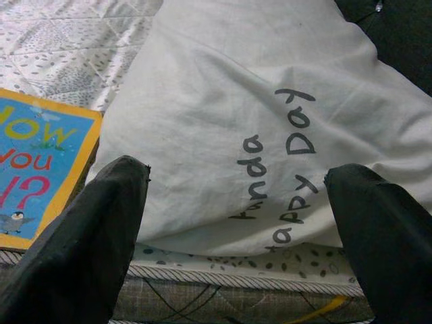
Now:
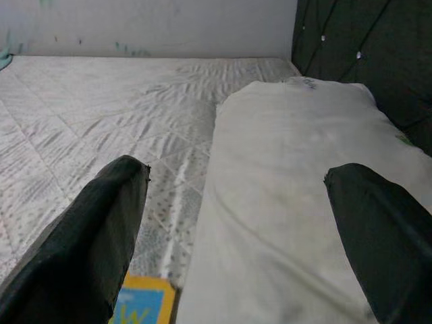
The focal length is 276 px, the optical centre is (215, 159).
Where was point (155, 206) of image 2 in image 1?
[92, 57]
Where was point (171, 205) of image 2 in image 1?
[110, 60]
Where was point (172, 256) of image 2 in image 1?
[106, 100]
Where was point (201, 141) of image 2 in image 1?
[151, 14]
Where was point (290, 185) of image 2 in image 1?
[234, 15]
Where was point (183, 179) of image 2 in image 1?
[127, 42]
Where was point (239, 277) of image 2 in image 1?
[171, 73]
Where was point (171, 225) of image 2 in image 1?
[108, 76]
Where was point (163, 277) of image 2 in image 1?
[94, 110]
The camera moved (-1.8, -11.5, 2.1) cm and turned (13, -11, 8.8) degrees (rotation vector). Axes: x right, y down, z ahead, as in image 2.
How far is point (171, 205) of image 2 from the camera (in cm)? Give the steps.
Same point in image 1: (110, 60)
Lens distortion: small
Corrected for the turn = (110, 60) rotated by (-13, 11, -8.8) degrees = (163, 141)
Parallax in y = 141 - 205 = -64 px
Pixels from centre = 141 - 159 = -18 px
Depth = (focal length · move down - pixels from centre · move ahead) / parallax = (276 · (-11.5) - (-18) · 2.1) / (-64) = (-3174 - (-37.8)) / (-64) = -3136.2 / (-64) = 49.0 cm
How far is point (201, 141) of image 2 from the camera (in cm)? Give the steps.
Same point in image 1: (151, 14)
Lens distortion: small
Corrected for the turn = (151, 14) rotated by (-13, 11, -8.8) degrees = (194, 96)
Parallax in y = 96 - 141 = -45 px
Pixels from centre = 96 - 159 = -63 px
Depth = (focal length · move down - pixels from centre · move ahead) / parallax = (276 · (-11.5) - (-63) · 2.1) / (-45) = (-3174 - (-132.3)) / (-45) = -3041.7 / (-45) = 67.6 cm
